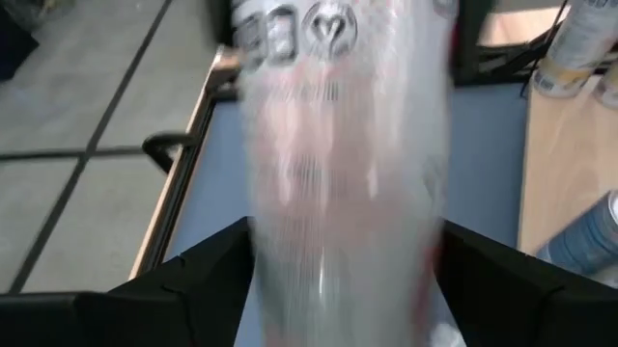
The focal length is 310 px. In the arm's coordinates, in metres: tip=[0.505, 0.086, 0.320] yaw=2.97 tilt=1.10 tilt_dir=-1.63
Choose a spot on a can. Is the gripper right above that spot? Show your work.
Can: pixel (584, 40)
Going straight down, the gripper lands at: (340, 230)
Gap right in the image: about 0.283 m
Gap up in the image: about 0.297 m
Image right, in the arm's axes = (cos(yaw), sin(yaw)) = (cos(2.97), sin(2.97)) = (-0.985, 0.171)
Image up, in the arm's axes = (-sin(yaw), cos(yaw)) = (-0.171, -0.985)
Move = gap right * image right + gap up * image up = 0.283 * (-0.985, 0.171) + 0.297 * (-0.171, -0.985) = (-0.330, -0.244) m
New position = tip + move = (0.505, 0.086) + (-0.330, -0.244) = (0.175, -0.158) m
Distance to move = sqrt((-0.330)^2 + (-0.244)^2) = 0.410 m
Lined up (within 0.02 m)? 0.410 >= 0.02, so no
